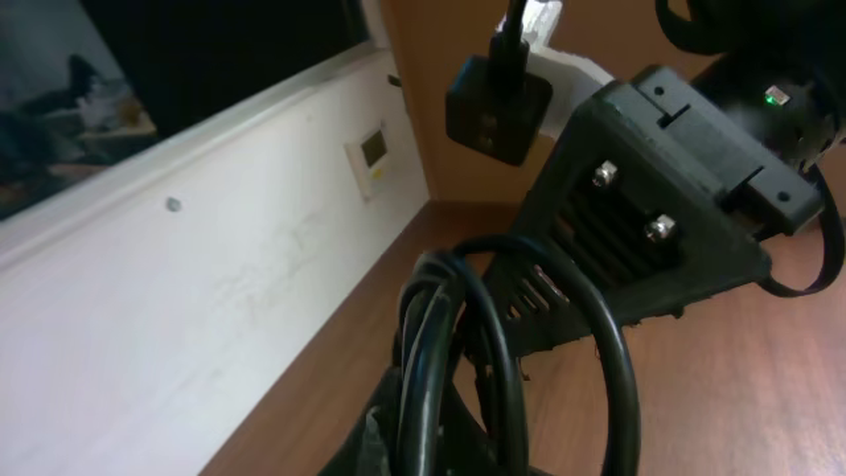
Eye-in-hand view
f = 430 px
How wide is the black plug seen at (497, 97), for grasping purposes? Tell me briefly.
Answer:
I'd estimate 4.0 cm.
